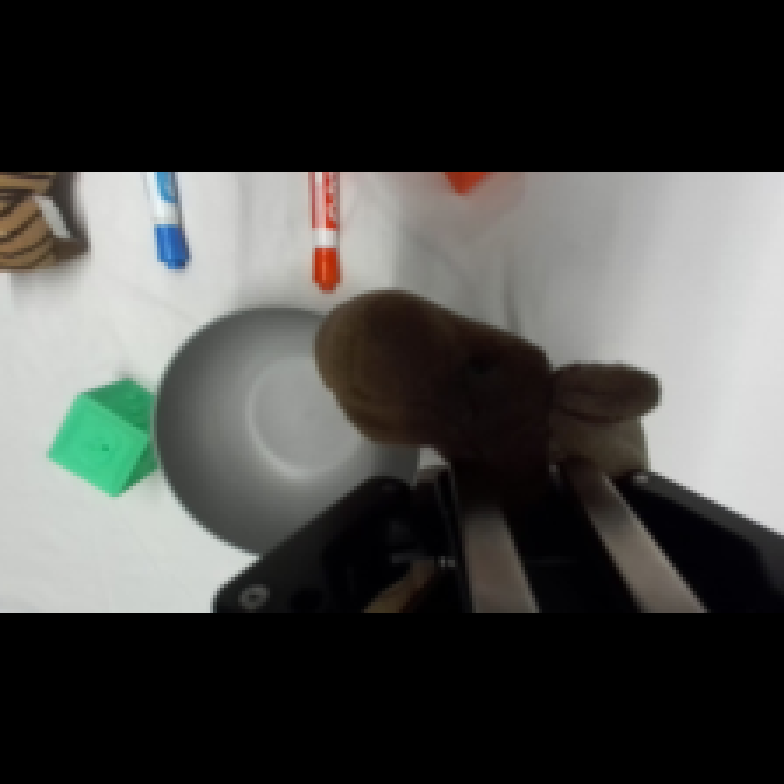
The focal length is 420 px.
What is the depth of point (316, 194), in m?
0.280
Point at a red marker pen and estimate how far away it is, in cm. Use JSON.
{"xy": [323, 274], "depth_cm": 29.4}
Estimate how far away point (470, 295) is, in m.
0.304
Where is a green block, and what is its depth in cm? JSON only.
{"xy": [103, 439], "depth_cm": 29.0}
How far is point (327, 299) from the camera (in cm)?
30.9
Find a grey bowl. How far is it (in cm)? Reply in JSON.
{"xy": [250, 442], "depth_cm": 32.9}
